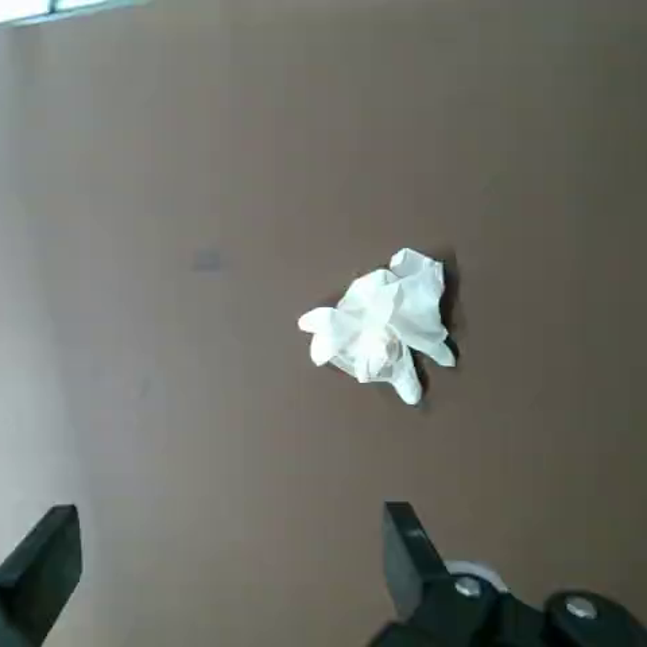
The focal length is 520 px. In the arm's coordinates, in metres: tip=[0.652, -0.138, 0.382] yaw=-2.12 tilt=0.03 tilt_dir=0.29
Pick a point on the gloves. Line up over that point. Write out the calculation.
Gloves: pixel (383, 325)
Where the gripper would land: (265, 342)
Gap right in the picture ≈ 0.115 m
Gap up in the picture ≈ 0.020 m
Picture right, in the arm's axes = (cos(yaw), sin(yaw)) = (cos(-2.12), sin(-2.12)) = (-0.522, -0.853)
Picture up, in the arm's axes = (-sin(yaw), cos(yaw)) = (0.853, -0.522)
Move = gap right * picture right + gap up * picture up = 0.115 * (-0.522, -0.853) + 0.020 * (0.853, -0.522) = (-0.043, -0.109) m
Goal = tip + move = (0.652, -0.138) + (-0.043, -0.109) = (0.609, -0.247) m
Distance to move = sqrt((-0.043)^2 + (-0.109)^2) = 0.117 m
Lined up already (within 0.02 m)? 0.117 >= 0.02, so no
